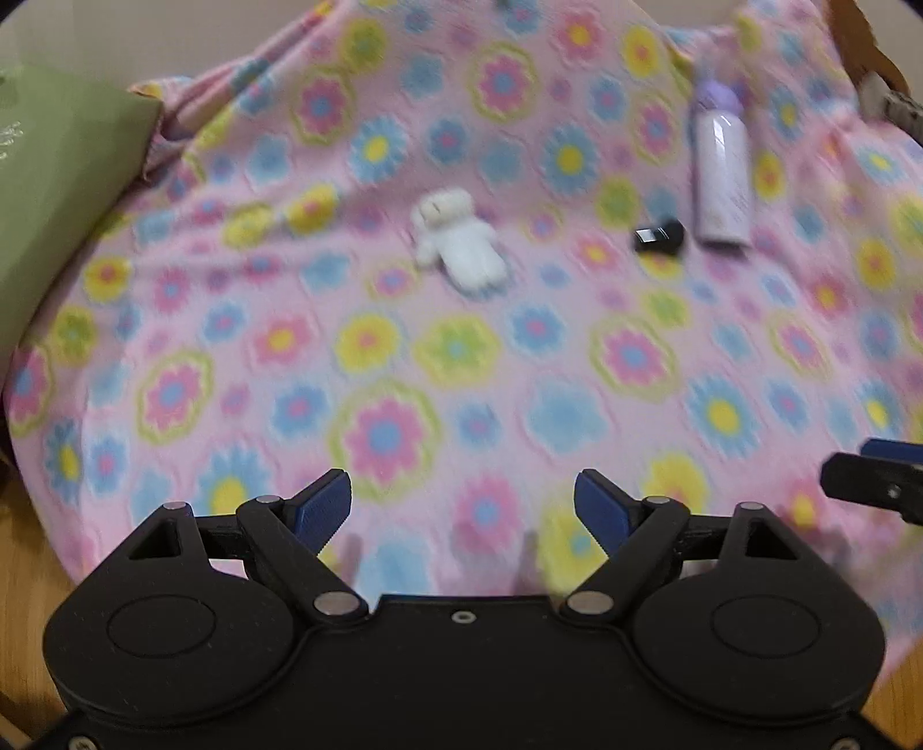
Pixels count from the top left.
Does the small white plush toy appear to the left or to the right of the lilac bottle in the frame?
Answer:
left
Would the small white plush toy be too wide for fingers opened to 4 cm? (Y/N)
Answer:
Y.
